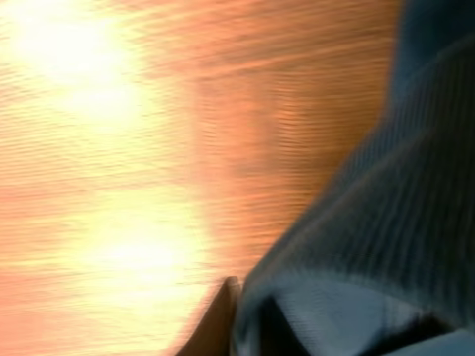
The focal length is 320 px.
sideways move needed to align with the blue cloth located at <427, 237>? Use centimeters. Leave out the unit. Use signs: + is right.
4.3

